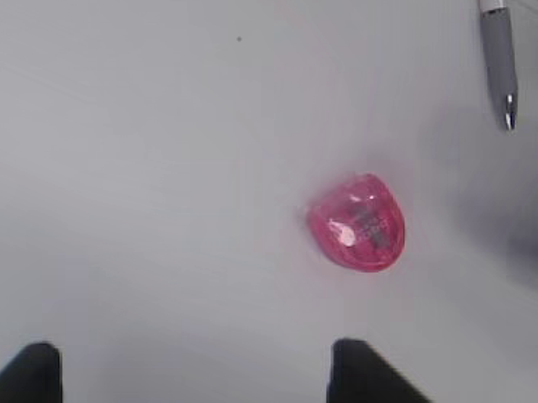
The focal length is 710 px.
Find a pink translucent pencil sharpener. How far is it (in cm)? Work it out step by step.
Position in the image: (357, 218)
Edges: (336, 187), (384, 268)
Apparent size = √((384 − 336)² + (268 − 187)²) = 94 px
Physical size ≈ 4.2 cm
Distance = focal length × physical size / apparent size = 710 × 4.2 / 94 = 31.7 cm
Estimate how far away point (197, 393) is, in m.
0.320
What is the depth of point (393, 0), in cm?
33.3
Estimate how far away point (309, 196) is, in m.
0.327
